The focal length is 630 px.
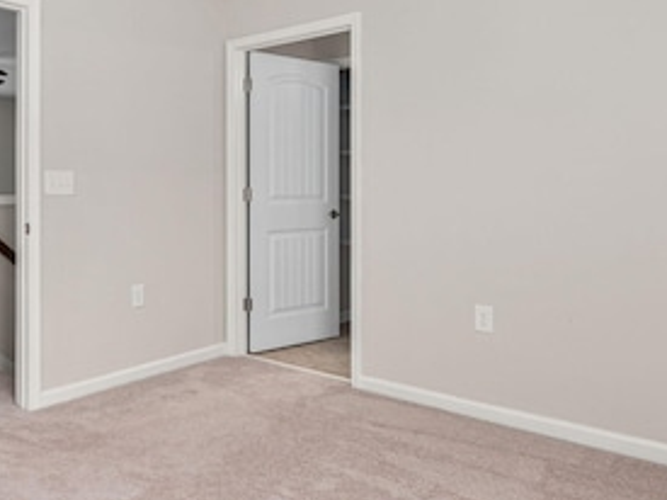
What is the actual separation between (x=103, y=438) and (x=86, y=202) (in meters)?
1.24

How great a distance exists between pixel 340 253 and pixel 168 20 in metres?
2.35

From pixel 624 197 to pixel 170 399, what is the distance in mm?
2249

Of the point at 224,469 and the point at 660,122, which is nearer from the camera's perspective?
the point at 224,469

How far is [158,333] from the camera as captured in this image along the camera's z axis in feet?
11.9

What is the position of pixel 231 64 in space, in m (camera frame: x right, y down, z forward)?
(-0.68, -1.20, 3.98)

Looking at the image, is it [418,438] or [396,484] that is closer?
[396,484]

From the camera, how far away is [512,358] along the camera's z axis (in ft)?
10.5

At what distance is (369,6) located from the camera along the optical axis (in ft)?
11.4

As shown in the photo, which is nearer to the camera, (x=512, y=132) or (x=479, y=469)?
(x=479, y=469)

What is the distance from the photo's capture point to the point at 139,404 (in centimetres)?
308

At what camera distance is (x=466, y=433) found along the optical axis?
10.1ft

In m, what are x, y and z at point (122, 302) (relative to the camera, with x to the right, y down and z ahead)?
(-1.20, 0.30, 3.38)

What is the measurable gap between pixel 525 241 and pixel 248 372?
66.1 inches

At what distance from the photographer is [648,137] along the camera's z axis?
289 centimetres

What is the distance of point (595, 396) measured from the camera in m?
3.04

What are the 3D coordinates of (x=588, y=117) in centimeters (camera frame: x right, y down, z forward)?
(102, -57, 301)

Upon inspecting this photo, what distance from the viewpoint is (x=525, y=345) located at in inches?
125

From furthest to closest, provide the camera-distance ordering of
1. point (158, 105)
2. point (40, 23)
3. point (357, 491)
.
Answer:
point (158, 105) > point (40, 23) > point (357, 491)

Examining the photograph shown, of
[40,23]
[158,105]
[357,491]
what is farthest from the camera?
[158,105]

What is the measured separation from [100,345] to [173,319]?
0.57 m

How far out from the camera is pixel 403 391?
3.47 m

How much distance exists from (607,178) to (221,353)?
238 cm
